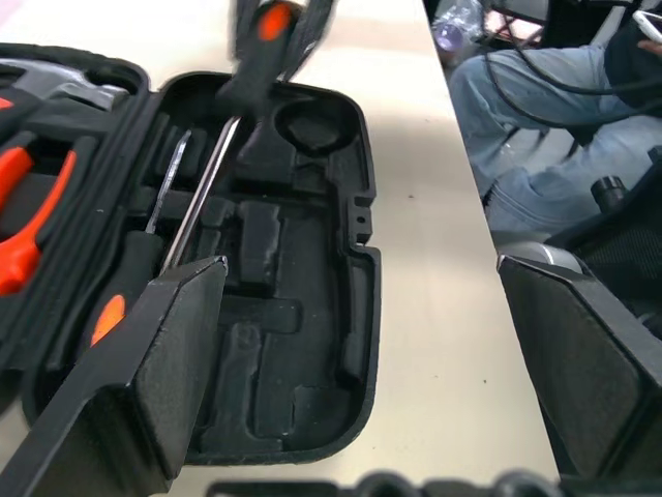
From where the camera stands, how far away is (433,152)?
31.6 centimetres

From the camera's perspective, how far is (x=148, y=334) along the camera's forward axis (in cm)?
6.5

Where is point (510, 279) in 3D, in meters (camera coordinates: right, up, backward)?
(0.044, -0.007, -0.099)

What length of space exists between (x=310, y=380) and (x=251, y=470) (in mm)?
44

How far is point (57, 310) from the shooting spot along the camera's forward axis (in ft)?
0.565

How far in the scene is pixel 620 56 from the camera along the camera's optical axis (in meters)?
0.850

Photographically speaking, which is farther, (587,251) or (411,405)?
(587,251)

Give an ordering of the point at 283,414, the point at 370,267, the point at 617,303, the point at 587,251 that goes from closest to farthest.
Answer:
the point at 617,303, the point at 283,414, the point at 370,267, the point at 587,251

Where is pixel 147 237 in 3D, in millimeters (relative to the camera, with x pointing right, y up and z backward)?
(-92, 6, -205)

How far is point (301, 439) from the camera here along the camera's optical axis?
0.167 metres

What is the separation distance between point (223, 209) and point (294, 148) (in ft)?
0.218

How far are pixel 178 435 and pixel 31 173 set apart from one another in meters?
0.218

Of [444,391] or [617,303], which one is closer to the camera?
[617,303]

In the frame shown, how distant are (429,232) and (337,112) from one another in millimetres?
108

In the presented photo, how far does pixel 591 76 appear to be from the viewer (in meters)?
0.883

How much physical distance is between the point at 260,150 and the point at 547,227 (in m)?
0.784

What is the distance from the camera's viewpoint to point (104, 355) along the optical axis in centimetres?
6.2

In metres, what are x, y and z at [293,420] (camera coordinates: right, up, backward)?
(-0.016, -0.074, -0.176)

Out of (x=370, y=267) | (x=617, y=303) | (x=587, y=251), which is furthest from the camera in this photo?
(x=587, y=251)

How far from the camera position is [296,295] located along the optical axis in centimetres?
21.7

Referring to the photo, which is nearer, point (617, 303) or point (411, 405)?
point (617, 303)

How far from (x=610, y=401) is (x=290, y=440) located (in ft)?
0.431

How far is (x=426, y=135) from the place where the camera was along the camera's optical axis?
0.328 m
